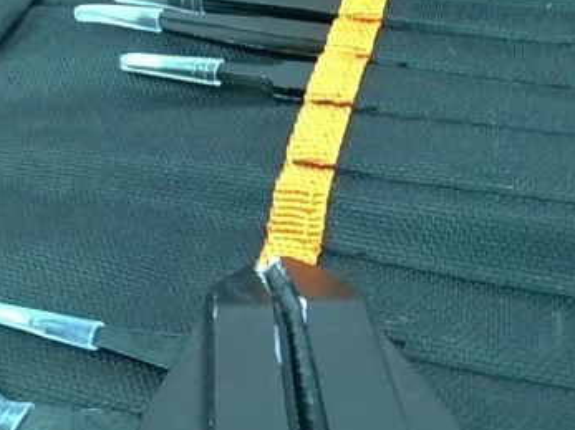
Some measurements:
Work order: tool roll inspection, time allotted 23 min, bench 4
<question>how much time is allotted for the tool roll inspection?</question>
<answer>The work order allots 23 min.</answer>
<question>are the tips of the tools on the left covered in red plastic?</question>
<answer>No, clear plastic.</answer>
<question>What distance separates the point located at 73,425 from the camera in cm?</question>
<answer>9.8</answer>
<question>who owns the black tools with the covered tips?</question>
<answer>The photo doesn't show who owns them.</answer>
<question>The spot at 345,298 further away than the spot at 506,65?</question>
<answer>no</answer>
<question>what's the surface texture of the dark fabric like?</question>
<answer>It has a coarse woven texture.</answer>
